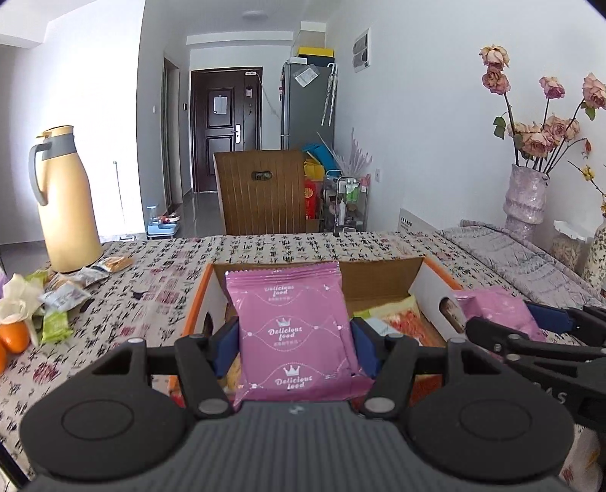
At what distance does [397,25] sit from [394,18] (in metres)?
0.076

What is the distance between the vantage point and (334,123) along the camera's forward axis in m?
2.854

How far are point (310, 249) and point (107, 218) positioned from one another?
2.621 meters

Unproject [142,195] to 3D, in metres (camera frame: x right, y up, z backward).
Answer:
(-1.533, 0.490, -2.387)

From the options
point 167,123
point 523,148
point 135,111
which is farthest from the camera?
point 167,123

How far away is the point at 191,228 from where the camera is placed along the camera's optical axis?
9.405ft

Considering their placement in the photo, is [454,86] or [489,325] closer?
[489,325]

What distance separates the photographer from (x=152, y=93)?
2391 mm

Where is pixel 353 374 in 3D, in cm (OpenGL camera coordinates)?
(2.4, -6.0, -12.3)

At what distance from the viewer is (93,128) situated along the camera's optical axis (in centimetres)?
197.8

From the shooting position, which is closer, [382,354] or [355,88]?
[382,354]

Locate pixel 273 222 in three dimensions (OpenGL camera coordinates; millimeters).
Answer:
(-126, 103, -1212)

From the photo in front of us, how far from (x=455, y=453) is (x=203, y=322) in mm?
284

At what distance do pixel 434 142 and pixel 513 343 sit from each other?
1.353 metres

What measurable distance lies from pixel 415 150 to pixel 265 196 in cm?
86.6

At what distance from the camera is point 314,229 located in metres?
1.957

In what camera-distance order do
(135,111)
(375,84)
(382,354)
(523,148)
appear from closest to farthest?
(382,354), (523,148), (375,84), (135,111)

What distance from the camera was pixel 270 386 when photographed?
11.8 centimetres

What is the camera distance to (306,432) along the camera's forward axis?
0.164ft

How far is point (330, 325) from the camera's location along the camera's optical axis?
140 mm

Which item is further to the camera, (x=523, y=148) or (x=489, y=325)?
(x=523, y=148)

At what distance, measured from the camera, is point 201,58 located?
3.622 m

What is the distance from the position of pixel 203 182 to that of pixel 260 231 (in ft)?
11.816
